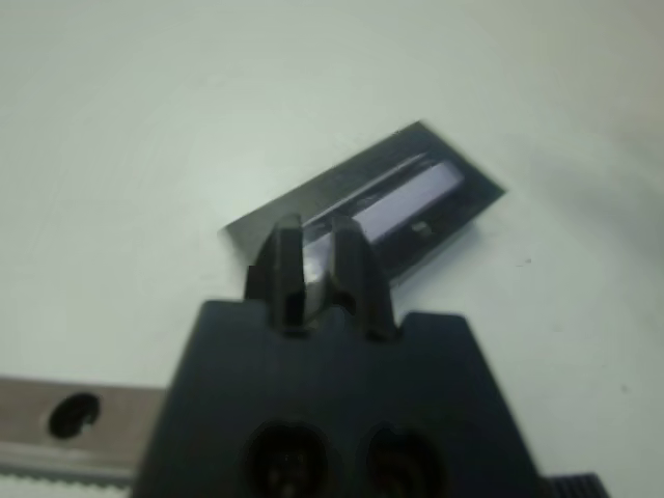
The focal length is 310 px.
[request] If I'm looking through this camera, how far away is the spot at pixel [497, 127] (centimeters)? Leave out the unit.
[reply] 18.0
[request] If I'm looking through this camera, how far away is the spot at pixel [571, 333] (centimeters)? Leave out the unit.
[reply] 13.2
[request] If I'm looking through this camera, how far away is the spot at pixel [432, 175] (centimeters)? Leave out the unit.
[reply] 13.6
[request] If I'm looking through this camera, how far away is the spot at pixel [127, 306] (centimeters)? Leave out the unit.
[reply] 11.7
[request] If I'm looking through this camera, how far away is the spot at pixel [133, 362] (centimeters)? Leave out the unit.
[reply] 10.9
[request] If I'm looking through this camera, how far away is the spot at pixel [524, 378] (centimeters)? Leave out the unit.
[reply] 12.3
